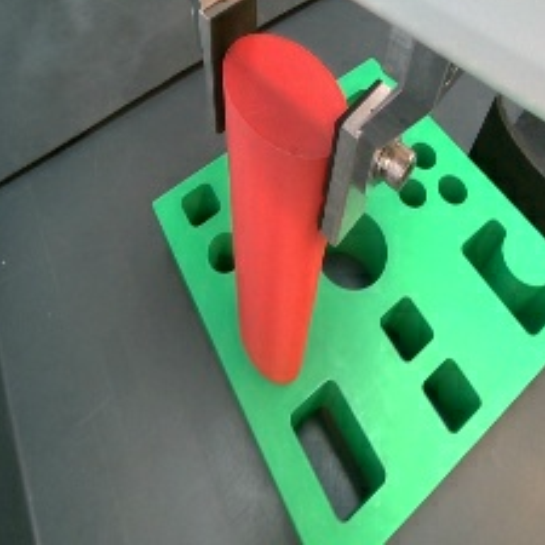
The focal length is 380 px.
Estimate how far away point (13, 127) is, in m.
0.371
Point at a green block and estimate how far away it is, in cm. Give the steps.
Position in the image: (463, 303)
Edges: (230, 382), (543, 241)
Size in pixels = √((543 - 230)² + (382 - 241)²) = 343 px
True size ≈ 23.2 cm
Distance = focal length × true size / size in pixels = 380 × 23.2 / 343 = 25.7 cm
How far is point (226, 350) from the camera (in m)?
0.248
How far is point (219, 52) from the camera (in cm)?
14.0
